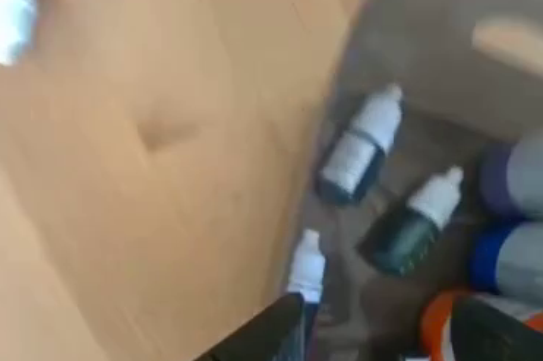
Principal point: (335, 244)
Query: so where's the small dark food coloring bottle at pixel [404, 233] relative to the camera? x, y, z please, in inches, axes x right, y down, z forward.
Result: (1.1, -0.1, 7.2)
